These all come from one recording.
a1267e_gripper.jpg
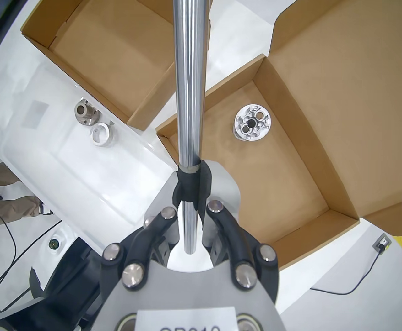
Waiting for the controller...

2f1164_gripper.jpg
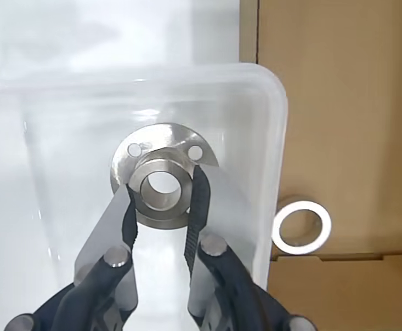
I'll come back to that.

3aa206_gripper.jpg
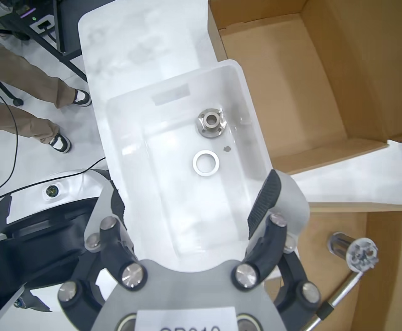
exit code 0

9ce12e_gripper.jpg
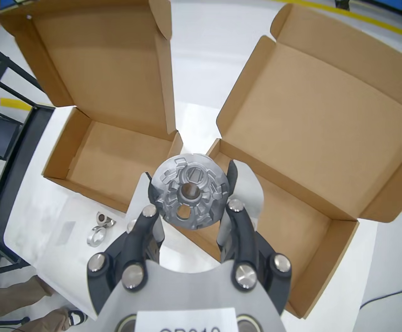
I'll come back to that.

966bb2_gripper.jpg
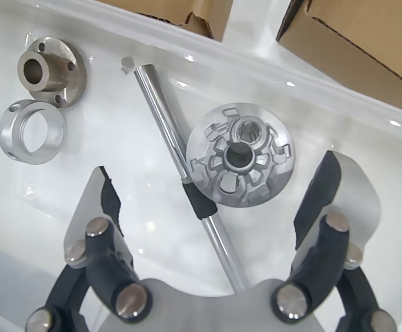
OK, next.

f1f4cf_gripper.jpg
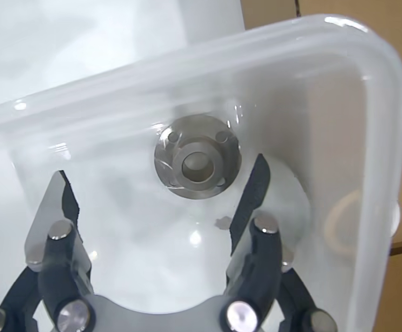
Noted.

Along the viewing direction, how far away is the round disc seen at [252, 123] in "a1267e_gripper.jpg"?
Maybe 24.1 cm.
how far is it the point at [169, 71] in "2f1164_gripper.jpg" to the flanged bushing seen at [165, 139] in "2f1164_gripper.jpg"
Close to 8.7 cm.
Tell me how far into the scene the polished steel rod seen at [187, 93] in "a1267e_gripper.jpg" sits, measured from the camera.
I'd say 8.2 cm.
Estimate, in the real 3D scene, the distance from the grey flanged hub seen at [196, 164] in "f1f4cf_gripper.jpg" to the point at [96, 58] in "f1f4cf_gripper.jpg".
roughly 8.8 cm
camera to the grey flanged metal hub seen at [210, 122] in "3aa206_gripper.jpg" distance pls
About 28.0 cm from the camera.
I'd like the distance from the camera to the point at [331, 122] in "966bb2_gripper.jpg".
It's about 14.5 cm away.
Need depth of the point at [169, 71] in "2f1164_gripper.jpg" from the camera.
I'd say 19.6 cm.
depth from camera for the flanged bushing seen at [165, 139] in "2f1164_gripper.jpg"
It's roughly 13.1 cm from the lens.
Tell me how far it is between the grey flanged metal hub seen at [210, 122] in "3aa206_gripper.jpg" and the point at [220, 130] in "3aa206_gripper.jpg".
2.4 cm or so.
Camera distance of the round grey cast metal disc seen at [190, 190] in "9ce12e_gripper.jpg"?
I'd say 11.7 cm.
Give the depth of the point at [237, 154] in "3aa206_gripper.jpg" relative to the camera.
It's 27.7 cm away.
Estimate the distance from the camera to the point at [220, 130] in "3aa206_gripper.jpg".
Roughly 28.1 cm from the viewpoint.
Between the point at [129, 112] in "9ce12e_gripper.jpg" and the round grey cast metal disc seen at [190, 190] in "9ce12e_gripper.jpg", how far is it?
Just about 31.3 cm.
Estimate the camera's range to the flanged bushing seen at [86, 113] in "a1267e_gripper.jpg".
Roughly 29.4 cm.
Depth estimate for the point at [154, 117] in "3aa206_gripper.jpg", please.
The camera is 28.6 cm from the point at [154, 117] in "3aa206_gripper.jpg".
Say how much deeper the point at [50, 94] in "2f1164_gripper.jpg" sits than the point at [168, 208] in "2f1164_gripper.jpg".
Something like 6.4 cm.
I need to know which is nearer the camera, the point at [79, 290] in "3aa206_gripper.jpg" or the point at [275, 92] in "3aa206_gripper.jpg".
That's the point at [79, 290] in "3aa206_gripper.jpg".
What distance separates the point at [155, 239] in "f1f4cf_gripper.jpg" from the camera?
I'd estimate 17.2 cm.
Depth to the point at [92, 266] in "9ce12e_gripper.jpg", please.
Maybe 6.3 cm.
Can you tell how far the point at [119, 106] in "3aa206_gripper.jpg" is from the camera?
About 22.3 cm from the camera.
